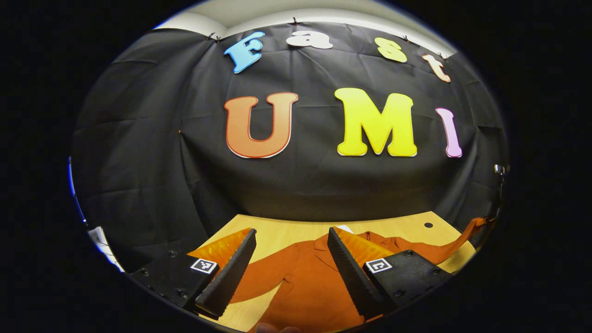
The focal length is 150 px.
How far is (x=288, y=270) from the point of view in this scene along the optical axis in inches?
13.62

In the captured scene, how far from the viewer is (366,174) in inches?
21.88

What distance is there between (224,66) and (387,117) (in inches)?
35.82

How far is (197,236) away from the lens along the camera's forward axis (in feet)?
2.068

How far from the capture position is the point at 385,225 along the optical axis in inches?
22.10

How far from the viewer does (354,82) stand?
0.495 m

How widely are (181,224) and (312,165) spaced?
0.782 m

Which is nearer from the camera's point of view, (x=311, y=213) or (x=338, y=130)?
(x=338, y=130)

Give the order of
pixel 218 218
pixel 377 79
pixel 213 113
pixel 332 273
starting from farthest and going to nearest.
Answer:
pixel 218 218, pixel 213 113, pixel 377 79, pixel 332 273

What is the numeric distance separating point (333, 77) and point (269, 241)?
2.686 ft

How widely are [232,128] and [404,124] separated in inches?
30.49

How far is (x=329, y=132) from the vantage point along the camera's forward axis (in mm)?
551

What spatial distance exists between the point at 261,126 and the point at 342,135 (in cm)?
33.4

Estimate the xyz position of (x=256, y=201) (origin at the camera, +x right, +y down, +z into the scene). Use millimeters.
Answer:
(-190, 177, 680)

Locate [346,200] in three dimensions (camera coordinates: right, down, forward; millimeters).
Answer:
(223, 153, 608)

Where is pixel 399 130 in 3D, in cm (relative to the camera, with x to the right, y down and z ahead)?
(45.0, -19.4, 50.3)

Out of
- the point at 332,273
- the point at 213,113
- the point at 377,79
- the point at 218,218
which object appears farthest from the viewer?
the point at 218,218

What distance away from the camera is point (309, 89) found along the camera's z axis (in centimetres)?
54.1

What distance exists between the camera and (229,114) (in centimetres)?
60.1

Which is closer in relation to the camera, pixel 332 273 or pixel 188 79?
pixel 332 273

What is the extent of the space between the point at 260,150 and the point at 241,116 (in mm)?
206

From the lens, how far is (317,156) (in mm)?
575
